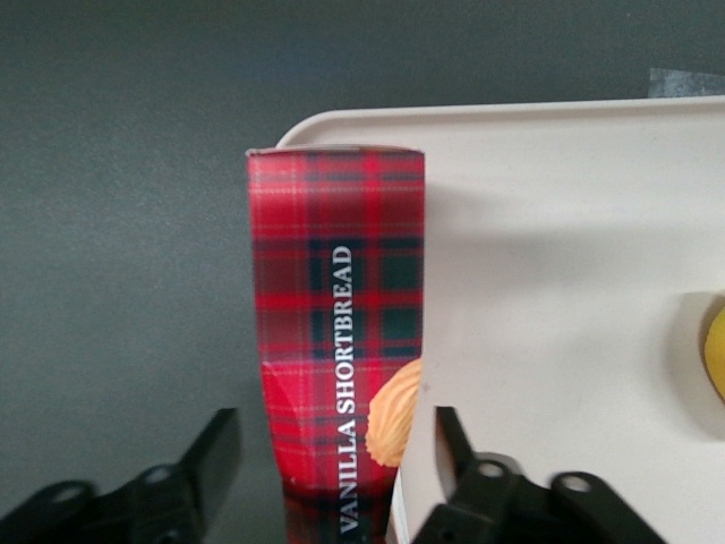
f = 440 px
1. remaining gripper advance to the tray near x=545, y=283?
approximately 5.7 centimetres
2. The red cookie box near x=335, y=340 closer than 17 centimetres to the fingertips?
yes
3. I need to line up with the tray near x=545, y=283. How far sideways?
right by 10.0 centimetres
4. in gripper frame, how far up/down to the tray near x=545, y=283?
up by 4.1 centimetres
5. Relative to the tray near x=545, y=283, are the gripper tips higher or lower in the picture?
lower
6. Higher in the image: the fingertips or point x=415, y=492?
the fingertips
